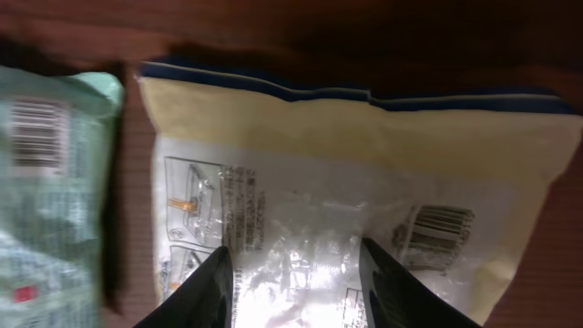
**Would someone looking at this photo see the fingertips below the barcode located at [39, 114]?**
Yes.

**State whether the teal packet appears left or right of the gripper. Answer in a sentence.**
With respect to the fingers, the teal packet is located on the left.

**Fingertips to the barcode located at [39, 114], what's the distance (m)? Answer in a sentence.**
The barcode located at [39, 114] lies roughly 0.101 m from the fingertips.

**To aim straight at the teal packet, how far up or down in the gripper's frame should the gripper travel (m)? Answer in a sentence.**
According to the wrist camera, the teal packet sits relative to the claw's center line at 0.045 m up.

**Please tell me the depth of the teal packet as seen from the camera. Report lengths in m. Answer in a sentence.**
As far as I can tell, the teal packet is 0.104 m from the camera.

